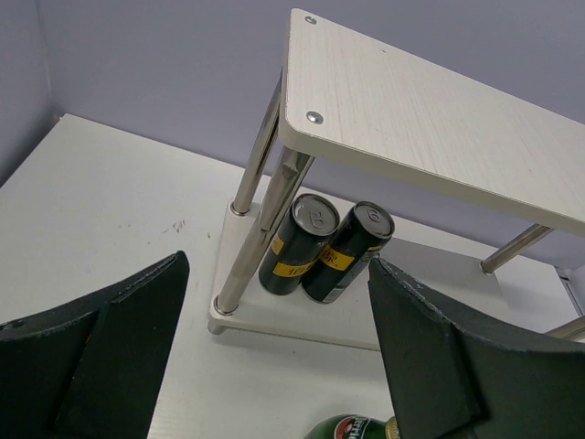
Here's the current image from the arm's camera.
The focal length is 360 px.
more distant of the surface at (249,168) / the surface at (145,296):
The surface at (249,168).
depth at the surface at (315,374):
49 centimetres.
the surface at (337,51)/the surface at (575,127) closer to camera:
The surface at (337,51).
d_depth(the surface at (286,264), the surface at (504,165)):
12 centimetres.
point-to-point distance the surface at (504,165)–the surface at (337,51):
17 centimetres.
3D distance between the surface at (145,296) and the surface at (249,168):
37 centimetres.
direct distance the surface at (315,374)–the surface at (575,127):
45 centimetres.
